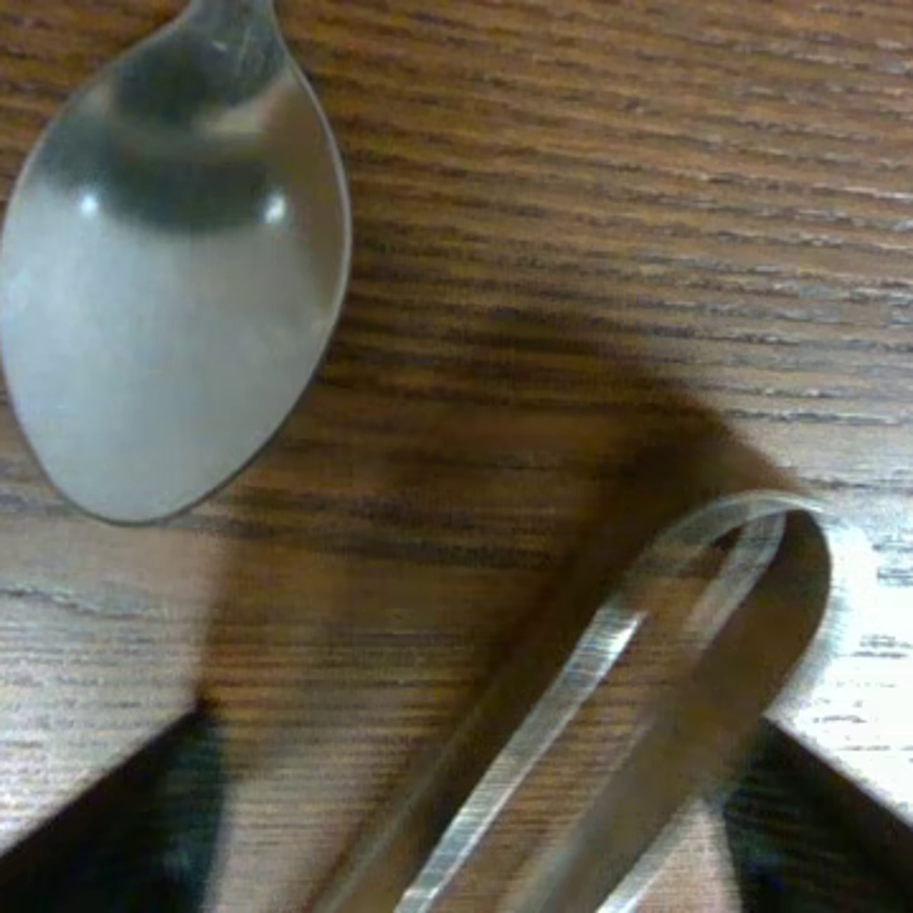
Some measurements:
end effector aim correction toward the spoon ... Left 0.02 meters, up 0.06 meters
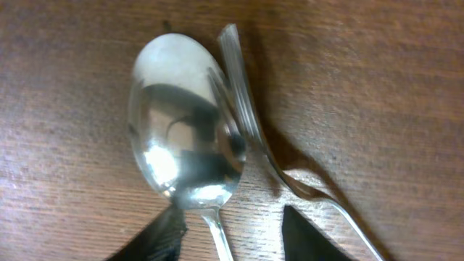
end effector aim correction toward the spoon at (187,141) ... Left 0.02 meters, up 0.03 meters
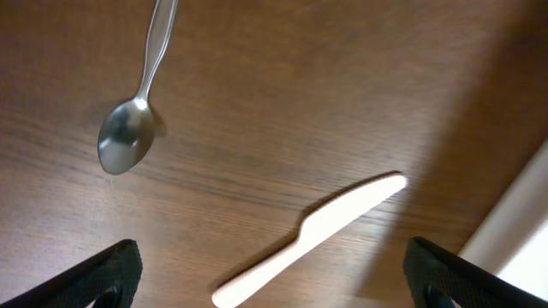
end effector aim correction toward the spoon at (128,128) ... Left 0.08 meters, up 0.02 meters
